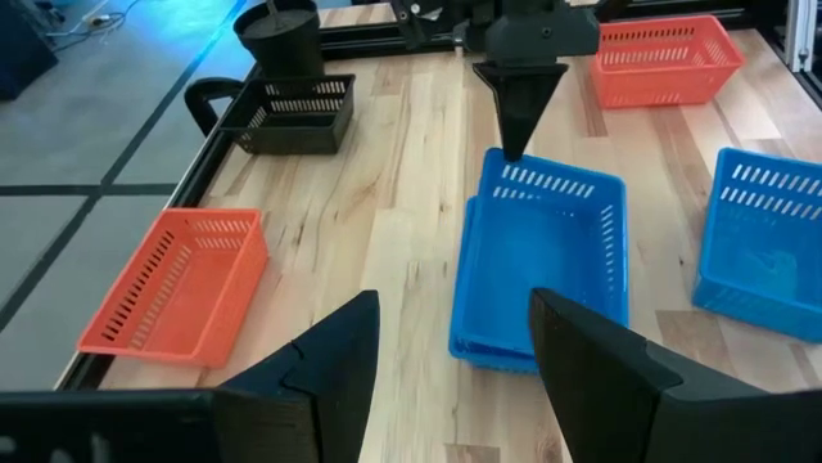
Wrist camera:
Width of the black basket at (289,113) greater than 360 mm?
A: Yes
B: No
-> B
Tell which is farther away: the orange basket at (170,315) or the black basket at (289,113).
A: the black basket
B: the orange basket
-> A
